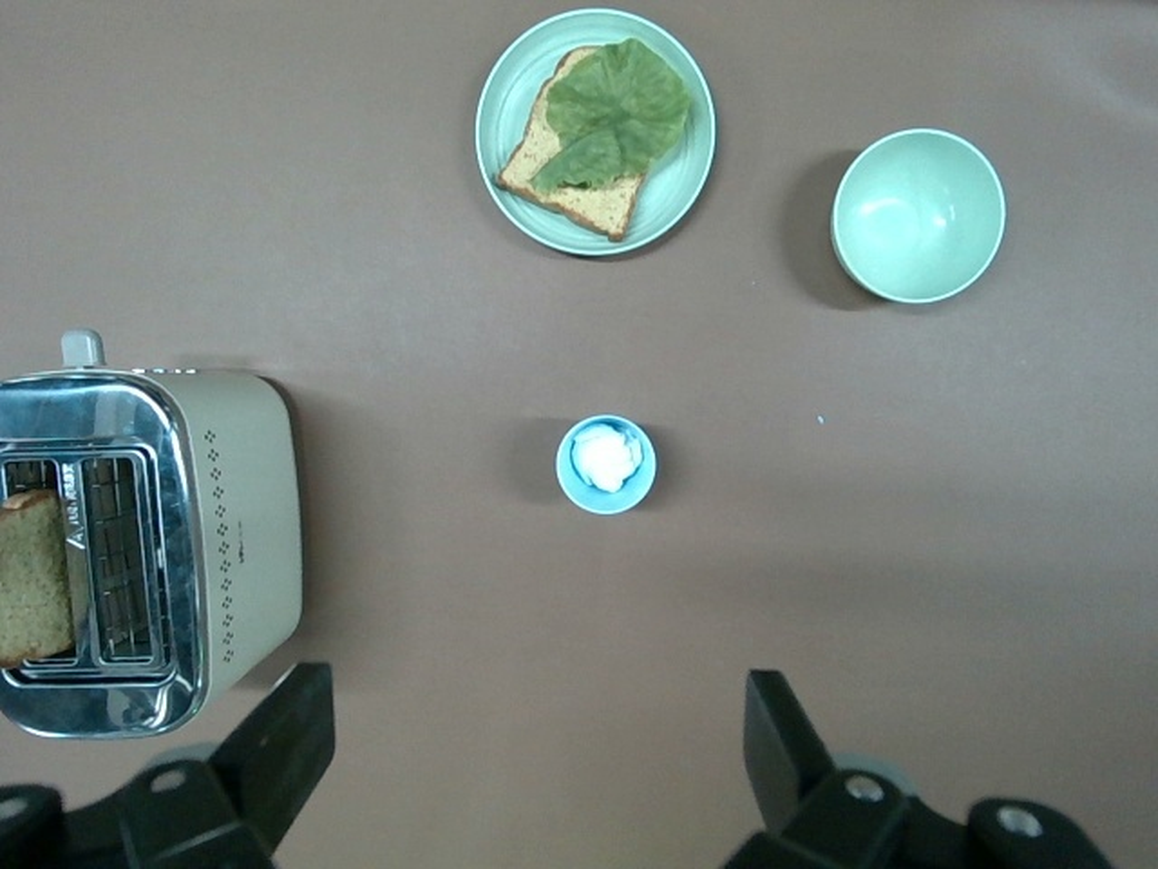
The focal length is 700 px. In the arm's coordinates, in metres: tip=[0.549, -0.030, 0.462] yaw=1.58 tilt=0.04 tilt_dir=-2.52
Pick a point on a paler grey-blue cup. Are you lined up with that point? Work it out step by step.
Paler grey-blue cup: pixel (607, 464)
Going straight down, the gripper lands at: (586, 489)
Error right in the picture ≈ 0.018 m
Error up in the picture ≈ 0.021 m
Picture right, in the arm's axes = (cos(yaw), sin(yaw)) = (cos(1.58), sin(1.58)) = (-0.009, 1.000)
Picture up, in the arm's axes = (-sin(yaw), cos(yaw)) = (-1.000, -0.009)
Move = error right × picture right + error up × picture up = 0.018 × (-0.009, 1.000) + 0.021 × (-1.000, -0.009) = (-0.021, 0.018) m
New position = tip + move = (0.549, -0.030) + (-0.021, 0.018) = (0.528, -0.012) m
Length of the move = √((-0.021)² + 0.018²) = 0.028 m
Lined up (within 0.02 m)? 0.028 ≥ 0.02, so no
